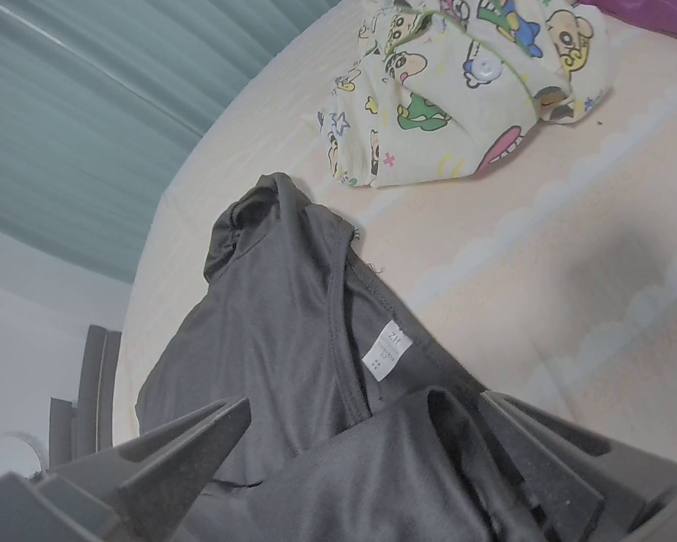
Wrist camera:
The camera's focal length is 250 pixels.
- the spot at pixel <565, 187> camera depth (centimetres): 11
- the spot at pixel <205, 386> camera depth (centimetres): 25
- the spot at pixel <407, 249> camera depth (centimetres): 16
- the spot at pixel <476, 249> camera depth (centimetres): 13
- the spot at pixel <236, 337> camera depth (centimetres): 24
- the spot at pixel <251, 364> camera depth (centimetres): 20
